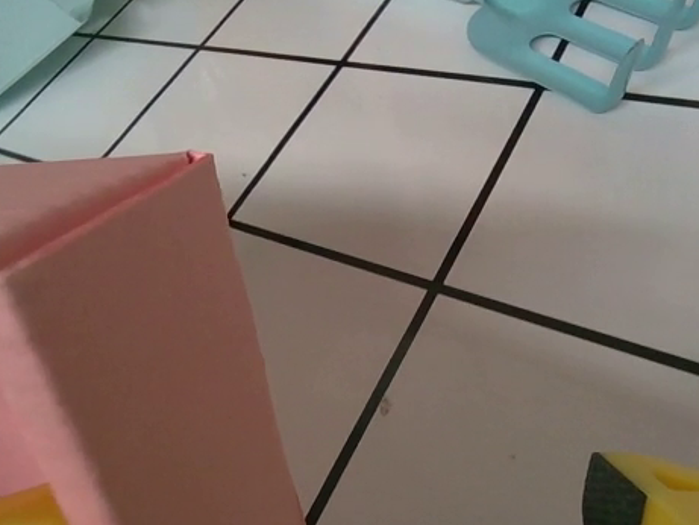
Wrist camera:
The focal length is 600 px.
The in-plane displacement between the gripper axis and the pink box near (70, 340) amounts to 2.9 cm left and 4.2 cm up.
